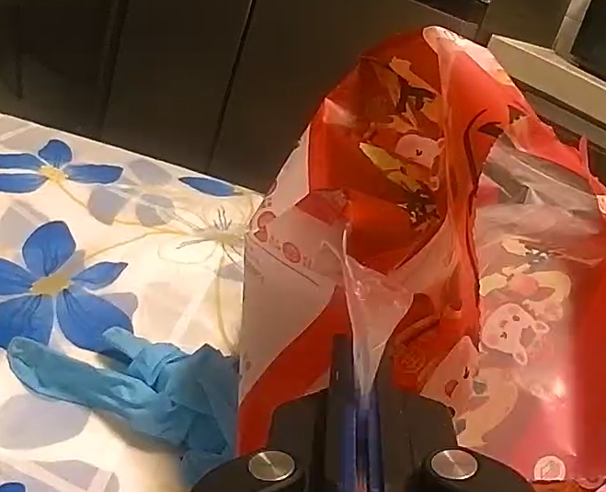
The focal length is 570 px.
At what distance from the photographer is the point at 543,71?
2.524 feet

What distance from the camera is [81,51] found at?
1164 mm

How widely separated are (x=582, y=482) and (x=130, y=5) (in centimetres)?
116.8

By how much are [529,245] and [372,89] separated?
0.193 ft

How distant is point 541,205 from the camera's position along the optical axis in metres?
0.137

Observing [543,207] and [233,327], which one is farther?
[233,327]

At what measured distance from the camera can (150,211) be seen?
36.6cm

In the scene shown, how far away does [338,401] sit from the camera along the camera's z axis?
0.098 meters

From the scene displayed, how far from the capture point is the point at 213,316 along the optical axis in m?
0.294

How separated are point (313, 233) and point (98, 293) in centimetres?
17.7

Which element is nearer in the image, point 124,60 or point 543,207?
point 543,207

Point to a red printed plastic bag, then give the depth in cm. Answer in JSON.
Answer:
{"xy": [456, 258], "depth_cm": 12.4}

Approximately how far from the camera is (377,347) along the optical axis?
0.118m

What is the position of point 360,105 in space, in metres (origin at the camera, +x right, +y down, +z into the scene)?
(0.015, -0.038, 0.149)

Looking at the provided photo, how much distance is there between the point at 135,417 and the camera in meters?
0.202

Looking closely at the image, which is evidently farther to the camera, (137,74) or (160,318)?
(137,74)

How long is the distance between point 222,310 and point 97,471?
12.5 centimetres

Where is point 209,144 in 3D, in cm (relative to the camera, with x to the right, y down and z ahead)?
(-17.3, -18.3, 102.0)

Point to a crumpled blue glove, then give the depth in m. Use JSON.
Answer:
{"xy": [152, 393], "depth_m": 0.203}
